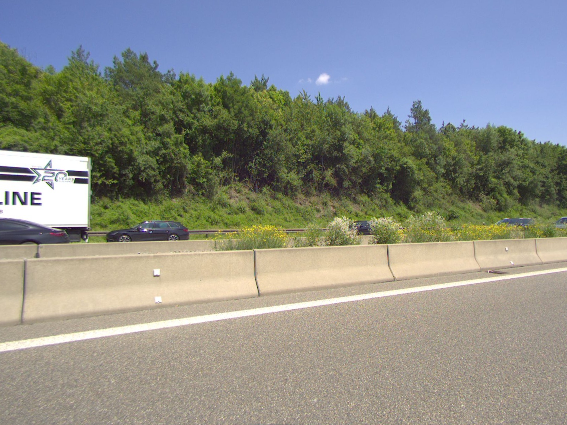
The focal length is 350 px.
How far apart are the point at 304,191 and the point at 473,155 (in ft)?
122

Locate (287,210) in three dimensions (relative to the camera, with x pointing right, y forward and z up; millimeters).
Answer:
(380, 37702, 200)

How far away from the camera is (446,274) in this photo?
8.84m

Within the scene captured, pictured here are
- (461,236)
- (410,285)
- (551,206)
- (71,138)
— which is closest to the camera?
(410,285)

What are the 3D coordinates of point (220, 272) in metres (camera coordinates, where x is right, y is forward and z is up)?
(-1.11, 6.15, -1.02)

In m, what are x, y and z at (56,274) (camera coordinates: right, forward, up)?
(-3.23, 4.96, -0.85)

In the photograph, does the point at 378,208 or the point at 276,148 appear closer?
the point at 276,148

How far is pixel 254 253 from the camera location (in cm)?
657

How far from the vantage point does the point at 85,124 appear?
28.7 m

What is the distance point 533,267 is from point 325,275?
22.2ft

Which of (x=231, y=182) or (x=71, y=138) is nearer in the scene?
(x=71, y=138)

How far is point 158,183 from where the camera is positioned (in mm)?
31237

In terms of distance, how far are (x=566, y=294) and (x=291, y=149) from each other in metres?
36.8

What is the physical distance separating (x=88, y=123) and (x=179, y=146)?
7.43 meters

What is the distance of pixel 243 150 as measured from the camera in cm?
4113

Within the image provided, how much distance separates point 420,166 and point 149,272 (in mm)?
52350

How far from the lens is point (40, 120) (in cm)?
2730

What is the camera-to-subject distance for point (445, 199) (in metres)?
54.1

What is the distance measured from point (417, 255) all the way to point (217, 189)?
26.3m

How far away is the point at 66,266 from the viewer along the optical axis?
502 centimetres

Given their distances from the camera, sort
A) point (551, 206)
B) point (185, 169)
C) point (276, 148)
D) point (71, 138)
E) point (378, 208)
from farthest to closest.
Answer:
point (551, 206), point (378, 208), point (276, 148), point (185, 169), point (71, 138)

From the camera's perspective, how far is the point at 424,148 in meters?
55.1

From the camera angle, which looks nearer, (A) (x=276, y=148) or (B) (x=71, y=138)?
(B) (x=71, y=138)
